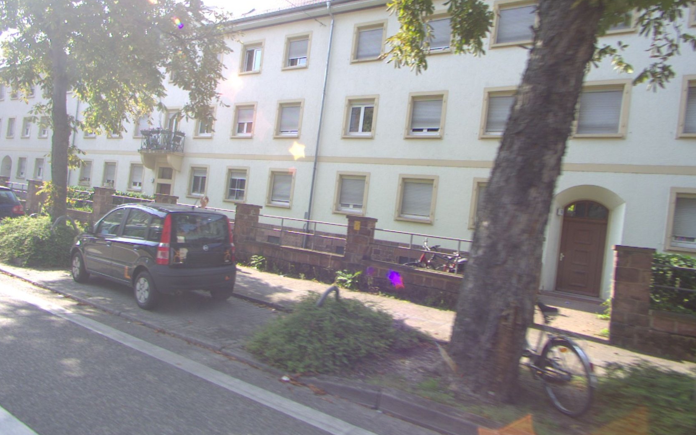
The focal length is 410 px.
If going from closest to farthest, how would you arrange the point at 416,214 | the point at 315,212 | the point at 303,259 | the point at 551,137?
the point at 551,137
the point at 303,259
the point at 416,214
the point at 315,212

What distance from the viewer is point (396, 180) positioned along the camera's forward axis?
1577 cm

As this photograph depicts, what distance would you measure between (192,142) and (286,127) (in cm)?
606

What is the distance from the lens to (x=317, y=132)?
17646mm

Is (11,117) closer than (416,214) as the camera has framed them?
No

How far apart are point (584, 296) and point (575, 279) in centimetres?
56

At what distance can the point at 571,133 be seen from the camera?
13.1ft

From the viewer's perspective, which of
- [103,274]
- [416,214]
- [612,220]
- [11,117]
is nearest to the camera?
[103,274]

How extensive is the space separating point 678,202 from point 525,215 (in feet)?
35.9

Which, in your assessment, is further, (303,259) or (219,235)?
(303,259)

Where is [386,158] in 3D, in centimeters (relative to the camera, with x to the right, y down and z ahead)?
(145, -220, 1605)

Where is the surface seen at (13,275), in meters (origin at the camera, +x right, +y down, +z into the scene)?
(-6.13, 1.02, 7.29)

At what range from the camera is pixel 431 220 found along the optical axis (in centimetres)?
1500

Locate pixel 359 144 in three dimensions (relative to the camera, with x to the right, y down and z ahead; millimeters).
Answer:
(441, -2808, 16654)

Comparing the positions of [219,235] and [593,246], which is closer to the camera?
[219,235]

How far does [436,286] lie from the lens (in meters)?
8.65

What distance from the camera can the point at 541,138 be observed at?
13.0ft

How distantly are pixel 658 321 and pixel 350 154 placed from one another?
11.8m

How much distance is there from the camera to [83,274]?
280 inches

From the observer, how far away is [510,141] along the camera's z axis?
412cm

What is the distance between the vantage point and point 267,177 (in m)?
18.8

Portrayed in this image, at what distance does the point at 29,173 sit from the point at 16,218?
87.0ft

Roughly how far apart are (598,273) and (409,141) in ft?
24.4
